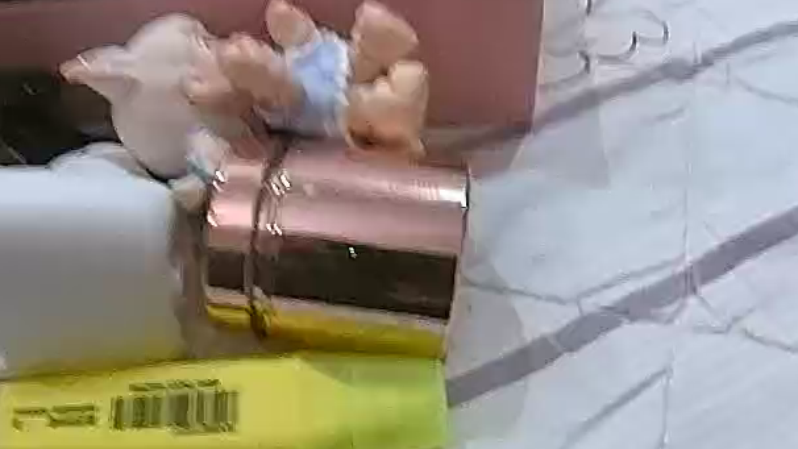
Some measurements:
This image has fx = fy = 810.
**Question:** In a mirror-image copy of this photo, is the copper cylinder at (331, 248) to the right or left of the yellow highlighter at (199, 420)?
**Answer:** Left.

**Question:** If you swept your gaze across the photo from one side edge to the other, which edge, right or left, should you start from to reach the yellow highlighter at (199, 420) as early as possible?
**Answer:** Left.

